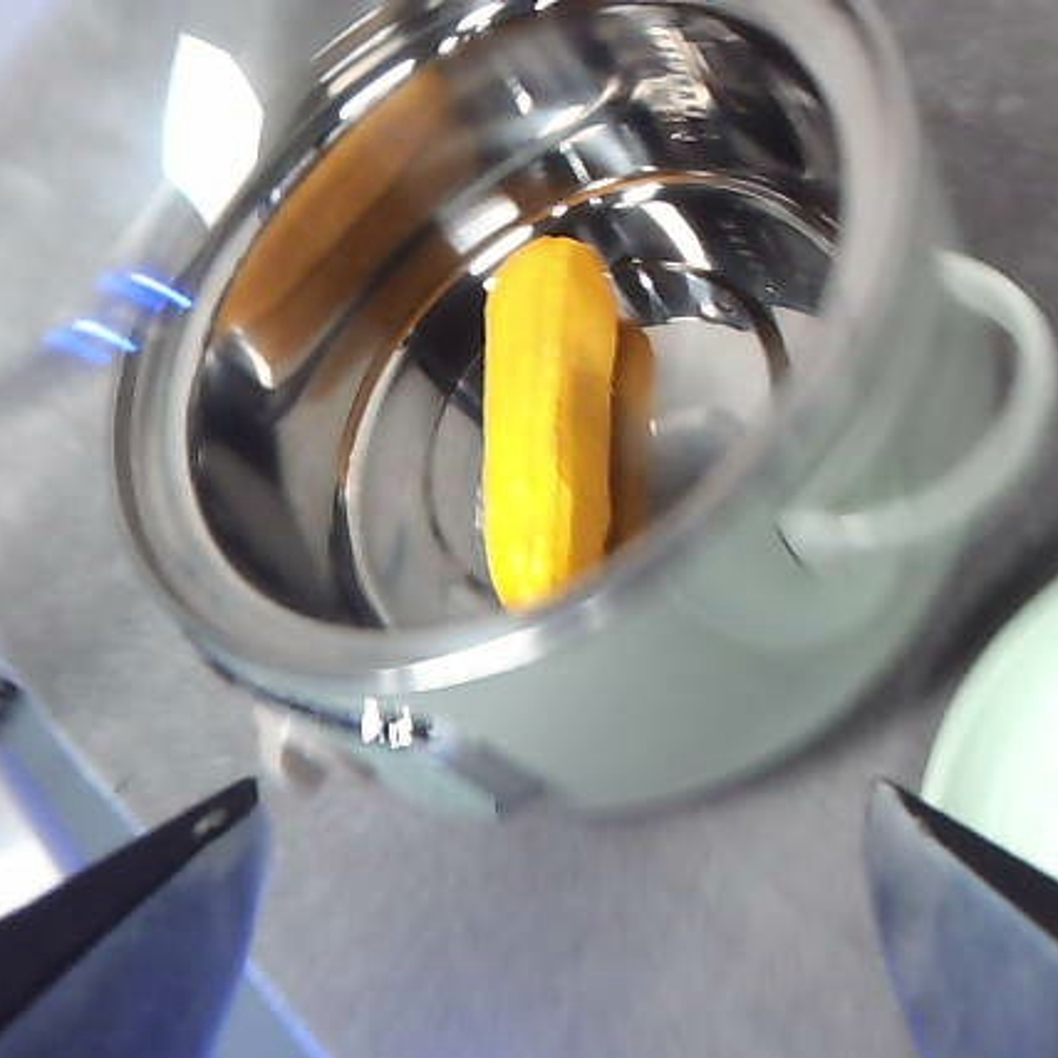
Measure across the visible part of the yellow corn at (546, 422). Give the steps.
Physical span ~ 4.0 cm
Edges: (484, 422), (613, 424)
Span in pixels = sqrt((613 - 484)**2 + (424 - 422)**2) = 129 px
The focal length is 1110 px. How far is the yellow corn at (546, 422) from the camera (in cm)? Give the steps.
Depth = focal length * physical span / span in pixels = 1110 * 4.0 / 129 = 34.4 cm
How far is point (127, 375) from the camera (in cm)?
34.2
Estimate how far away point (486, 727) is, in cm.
27.0
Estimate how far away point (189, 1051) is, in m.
0.12
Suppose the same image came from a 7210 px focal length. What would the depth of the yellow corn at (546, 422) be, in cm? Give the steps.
Depth = focal length * physical span / span in pixels = 7210 * 4.0 / 129 = 223.6 cm
